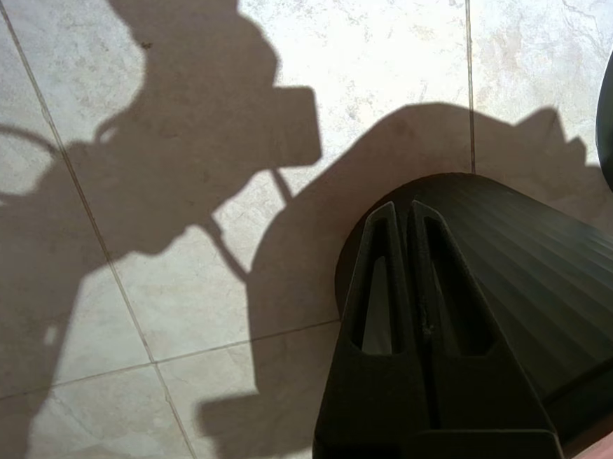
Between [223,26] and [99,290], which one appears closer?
[223,26]

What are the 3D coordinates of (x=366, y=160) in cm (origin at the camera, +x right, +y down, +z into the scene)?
(5.0, -5.6, 36.4)

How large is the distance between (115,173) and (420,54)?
0.795 ft

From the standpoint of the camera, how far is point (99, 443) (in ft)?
1.464

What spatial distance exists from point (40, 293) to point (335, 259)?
0.235 m

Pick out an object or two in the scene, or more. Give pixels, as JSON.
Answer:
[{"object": "bin", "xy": [578, 276]}, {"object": "grey hoop", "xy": [608, 132]}]

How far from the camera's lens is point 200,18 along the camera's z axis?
0.317 m

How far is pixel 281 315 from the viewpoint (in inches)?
16.24

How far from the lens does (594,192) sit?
0.394m

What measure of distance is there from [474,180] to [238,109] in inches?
7.40

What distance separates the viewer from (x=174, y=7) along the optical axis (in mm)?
314

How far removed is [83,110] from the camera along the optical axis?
0.334 m

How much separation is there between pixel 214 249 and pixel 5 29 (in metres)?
0.194

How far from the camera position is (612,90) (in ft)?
1.165

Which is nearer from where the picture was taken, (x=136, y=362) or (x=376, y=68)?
(x=376, y=68)

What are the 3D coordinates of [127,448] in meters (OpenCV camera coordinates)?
(-0.169, 0.210, 0.451)

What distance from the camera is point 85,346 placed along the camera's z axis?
15.95 inches

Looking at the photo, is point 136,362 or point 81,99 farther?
point 136,362
